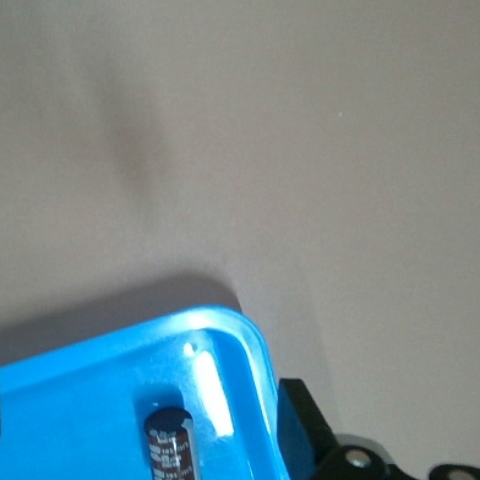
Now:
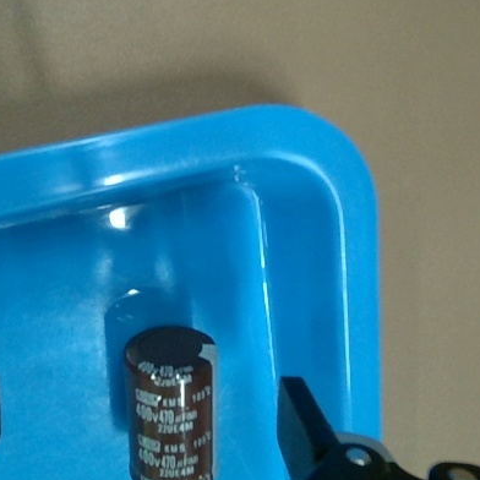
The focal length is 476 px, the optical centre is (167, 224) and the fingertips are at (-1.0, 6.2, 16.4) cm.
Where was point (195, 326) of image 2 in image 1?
[185, 407]
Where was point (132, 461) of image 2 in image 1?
out of view
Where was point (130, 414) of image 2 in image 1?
[149, 457]
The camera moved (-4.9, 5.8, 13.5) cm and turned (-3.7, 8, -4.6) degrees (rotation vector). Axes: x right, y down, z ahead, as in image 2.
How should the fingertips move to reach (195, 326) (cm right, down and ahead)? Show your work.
In image 1: (185, 407)
Lens distortion: small
Corrected for the turn = (185, 407) rotated by (3.7, -8, 4.6) degrees = (105, 372)
Shift in x = 105 - 195 = -90 px
Pixels from centre = 105 - 167 = -62 px
Depth = (focal length * move right - pixels from centre * move ahead) / shift = (476 * (-4.9) - (-62) * 13.5) / (-90) = (-2332.4 - (-837)) / (-90) = -1495.4 / (-90) = 16.6 cm
Right of the camera = (x - centre x) * depth / focal length = (195 - 167) * 16.6 / 476 = 1.0 cm
Down from the camera = (y - centre y) * depth / focal length = (326 - 224) * 16.6 / 476 = 3.6 cm
Offset = (right, down, depth) - fingertips = (1.0, 3.6, 16.6) - (-1.0, 6.2, 16.4) = (2.0, -2.6, 0.2) cm
Between the fingers? no
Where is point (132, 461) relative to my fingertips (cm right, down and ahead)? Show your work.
In image 1: out of view, so can't triangulate
Depth by eye ≈ 15.1 cm
Right of the camera = (x - centre x) * depth / focal length = (132 - 167) * 15.1 / 476 = -1.1 cm
Down from the camera = (y - centre y) * depth / focal length = (461 - 224) * 15.1 / 476 = 7.5 cm
Offset = (right, down, depth) - fingertips = (-1.1, 7.5, 15.1) - (-1.0, 6.2, 16.4) = (-0.1, 1.3, -1.3) cm
Between the fingers? maybe
